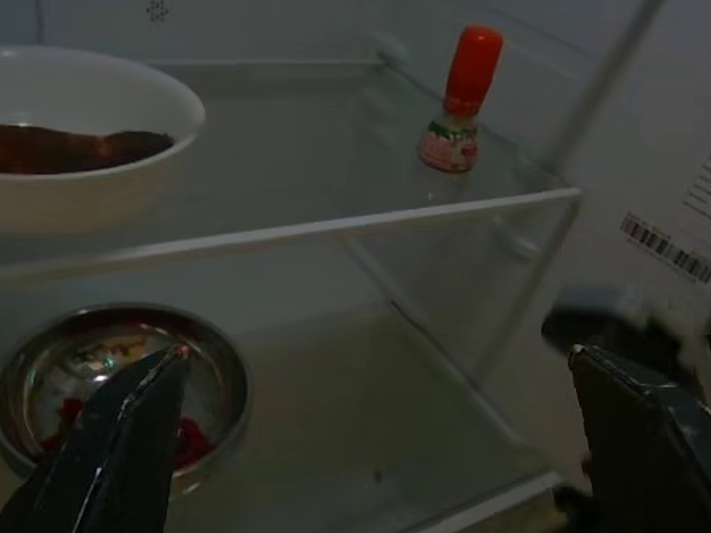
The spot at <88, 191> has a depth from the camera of 24.9 cm.
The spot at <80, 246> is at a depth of 28.9 cm.
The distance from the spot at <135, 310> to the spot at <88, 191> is 25.2 cm.
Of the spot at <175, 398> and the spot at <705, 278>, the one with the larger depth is the spot at <705, 278>.
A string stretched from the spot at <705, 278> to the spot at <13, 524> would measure 41.0 cm.
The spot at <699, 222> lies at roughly 38.7 cm from the camera.
